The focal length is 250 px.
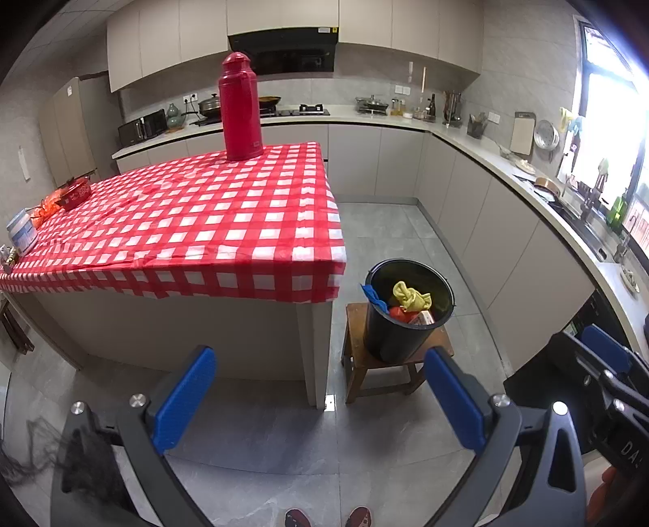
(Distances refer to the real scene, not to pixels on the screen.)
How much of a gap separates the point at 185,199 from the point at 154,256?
8.99 inches

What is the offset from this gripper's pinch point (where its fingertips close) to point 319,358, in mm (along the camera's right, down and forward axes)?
(6, 175, 482)

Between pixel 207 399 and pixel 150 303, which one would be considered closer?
pixel 150 303

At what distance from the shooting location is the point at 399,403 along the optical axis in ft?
3.250

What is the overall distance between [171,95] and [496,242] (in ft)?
9.999

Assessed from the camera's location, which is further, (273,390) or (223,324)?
(273,390)

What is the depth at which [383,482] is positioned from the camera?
0.731m

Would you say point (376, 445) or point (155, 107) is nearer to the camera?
point (376, 445)

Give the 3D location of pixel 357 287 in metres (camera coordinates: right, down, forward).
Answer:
(0.252, 0.069, 1.502)

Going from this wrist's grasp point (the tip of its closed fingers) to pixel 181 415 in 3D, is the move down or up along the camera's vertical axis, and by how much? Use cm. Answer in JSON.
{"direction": "down", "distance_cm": 2.1}

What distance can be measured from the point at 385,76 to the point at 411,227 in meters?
1.529

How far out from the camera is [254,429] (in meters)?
0.907

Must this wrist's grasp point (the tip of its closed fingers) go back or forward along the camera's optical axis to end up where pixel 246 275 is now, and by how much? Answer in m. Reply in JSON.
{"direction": "forward", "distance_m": 0.253}

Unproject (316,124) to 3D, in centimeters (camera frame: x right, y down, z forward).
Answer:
(-0.4, -118.2, 167.3)

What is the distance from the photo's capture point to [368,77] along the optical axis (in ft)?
5.753

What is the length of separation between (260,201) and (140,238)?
28.0cm

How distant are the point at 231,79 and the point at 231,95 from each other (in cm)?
5.3

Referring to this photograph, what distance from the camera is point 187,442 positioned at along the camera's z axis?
2.708ft

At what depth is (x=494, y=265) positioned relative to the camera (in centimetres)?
116.3

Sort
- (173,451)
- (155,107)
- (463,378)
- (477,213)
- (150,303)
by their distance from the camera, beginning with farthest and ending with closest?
1. (155,107)
2. (477,213)
3. (173,451)
4. (150,303)
5. (463,378)

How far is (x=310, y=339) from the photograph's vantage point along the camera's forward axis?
55.7 cm

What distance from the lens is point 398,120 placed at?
1.783m

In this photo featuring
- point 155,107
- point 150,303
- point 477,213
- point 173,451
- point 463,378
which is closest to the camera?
point 463,378

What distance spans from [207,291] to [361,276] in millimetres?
1260

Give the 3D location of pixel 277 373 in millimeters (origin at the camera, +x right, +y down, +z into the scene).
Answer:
(-174, 426, 1024)

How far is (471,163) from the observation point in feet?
4.003

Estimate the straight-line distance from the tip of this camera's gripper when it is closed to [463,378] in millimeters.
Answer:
77
